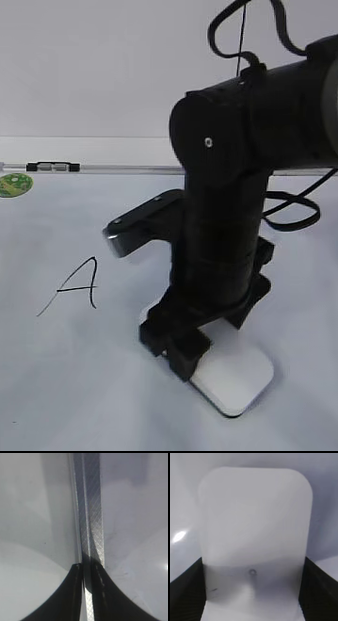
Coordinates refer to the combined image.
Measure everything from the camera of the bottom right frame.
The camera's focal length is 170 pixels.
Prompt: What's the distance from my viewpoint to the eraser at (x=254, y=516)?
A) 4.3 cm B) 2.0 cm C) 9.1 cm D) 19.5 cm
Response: C)

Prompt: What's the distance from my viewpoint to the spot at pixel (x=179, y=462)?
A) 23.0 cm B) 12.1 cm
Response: B)

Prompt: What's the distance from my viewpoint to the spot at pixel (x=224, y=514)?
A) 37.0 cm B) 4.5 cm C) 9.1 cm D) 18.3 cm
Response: C)

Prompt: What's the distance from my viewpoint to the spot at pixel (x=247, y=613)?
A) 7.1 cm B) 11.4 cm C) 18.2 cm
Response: B)

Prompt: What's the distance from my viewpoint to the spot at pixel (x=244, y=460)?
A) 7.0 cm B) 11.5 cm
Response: B)

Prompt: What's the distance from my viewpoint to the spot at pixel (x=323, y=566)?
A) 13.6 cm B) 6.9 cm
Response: A)

